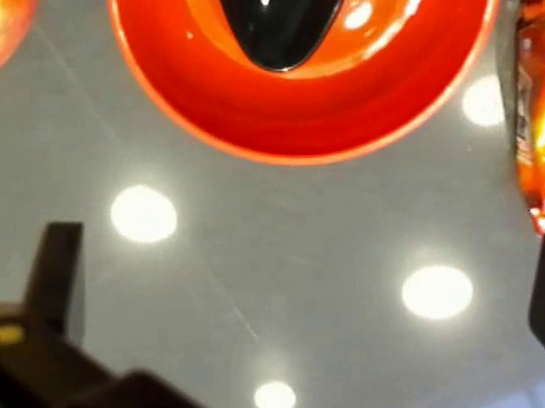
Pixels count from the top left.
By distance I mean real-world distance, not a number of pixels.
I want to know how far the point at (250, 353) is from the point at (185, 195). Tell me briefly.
It comes to 4.8 in.
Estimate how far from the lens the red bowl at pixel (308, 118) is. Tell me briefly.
Around 13.7 in.
